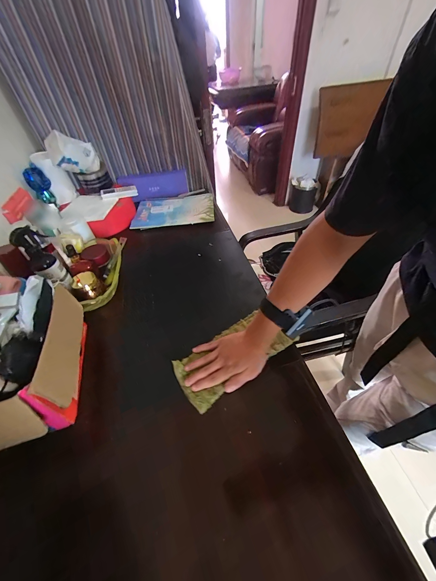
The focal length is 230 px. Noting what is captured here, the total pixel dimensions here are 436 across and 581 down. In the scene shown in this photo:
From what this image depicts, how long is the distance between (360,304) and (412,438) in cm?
37.7

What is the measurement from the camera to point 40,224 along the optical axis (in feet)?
2.062

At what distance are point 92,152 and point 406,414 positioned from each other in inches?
41.87

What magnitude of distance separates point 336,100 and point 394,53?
47.0 cm

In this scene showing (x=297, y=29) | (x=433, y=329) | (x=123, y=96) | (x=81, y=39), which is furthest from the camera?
(x=297, y=29)

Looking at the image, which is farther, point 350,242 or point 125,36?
point 125,36

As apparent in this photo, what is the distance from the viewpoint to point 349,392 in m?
0.814

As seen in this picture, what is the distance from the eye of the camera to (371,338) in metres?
0.550

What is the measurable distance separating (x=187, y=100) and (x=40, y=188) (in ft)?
1.991

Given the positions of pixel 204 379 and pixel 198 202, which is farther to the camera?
pixel 198 202

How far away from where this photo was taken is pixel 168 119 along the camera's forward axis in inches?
31.44

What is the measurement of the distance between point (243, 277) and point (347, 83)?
1.924m

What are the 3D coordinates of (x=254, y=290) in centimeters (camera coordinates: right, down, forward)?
(11.5, 0.1, 73.5)

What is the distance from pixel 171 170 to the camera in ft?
3.023

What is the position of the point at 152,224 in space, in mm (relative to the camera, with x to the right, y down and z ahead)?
(-231, -231, 812)

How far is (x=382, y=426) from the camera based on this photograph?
0.500 m

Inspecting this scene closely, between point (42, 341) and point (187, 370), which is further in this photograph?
point (187, 370)

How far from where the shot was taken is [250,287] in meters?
0.737

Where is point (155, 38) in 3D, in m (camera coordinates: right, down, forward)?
(-0.181, -0.729, 0.672)

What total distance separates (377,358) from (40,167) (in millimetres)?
1025

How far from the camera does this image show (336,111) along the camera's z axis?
174.4cm

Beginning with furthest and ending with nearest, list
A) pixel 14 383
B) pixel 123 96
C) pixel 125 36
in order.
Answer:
pixel 123 96 > pixel 125 36 > pixel 14 383

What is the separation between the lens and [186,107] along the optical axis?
86.5 centimetres
